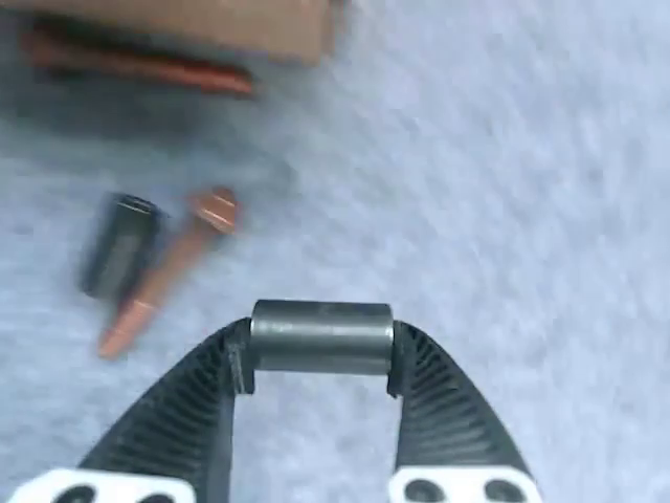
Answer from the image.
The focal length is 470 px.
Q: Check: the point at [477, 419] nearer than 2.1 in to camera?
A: No
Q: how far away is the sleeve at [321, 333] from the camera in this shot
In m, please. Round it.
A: 0.11
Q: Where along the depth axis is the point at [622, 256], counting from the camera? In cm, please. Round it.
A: 17
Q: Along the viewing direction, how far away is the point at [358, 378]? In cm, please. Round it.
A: 18
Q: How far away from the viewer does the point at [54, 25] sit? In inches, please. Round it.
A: 6
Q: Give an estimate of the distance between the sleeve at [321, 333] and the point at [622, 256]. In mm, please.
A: 123
